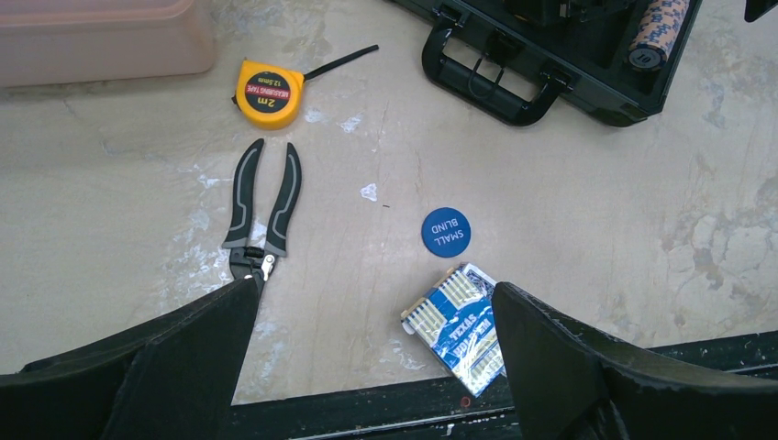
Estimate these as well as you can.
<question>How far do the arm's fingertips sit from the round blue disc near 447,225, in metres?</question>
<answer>around 0.247 m</answer>
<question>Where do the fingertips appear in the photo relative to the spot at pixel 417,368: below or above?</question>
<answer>above</answer>
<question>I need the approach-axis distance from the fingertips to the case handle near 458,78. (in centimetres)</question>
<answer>around 28.6 cm</answer>
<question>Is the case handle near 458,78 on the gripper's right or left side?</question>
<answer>right</answer>
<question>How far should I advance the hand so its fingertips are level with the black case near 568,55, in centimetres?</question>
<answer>around 28.8 cm</answer>
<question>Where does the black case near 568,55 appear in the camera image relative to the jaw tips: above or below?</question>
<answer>above</answer>
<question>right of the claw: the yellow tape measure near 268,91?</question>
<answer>no</answer>
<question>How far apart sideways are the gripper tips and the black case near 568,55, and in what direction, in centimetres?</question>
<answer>right by 17.3 cm</answer>
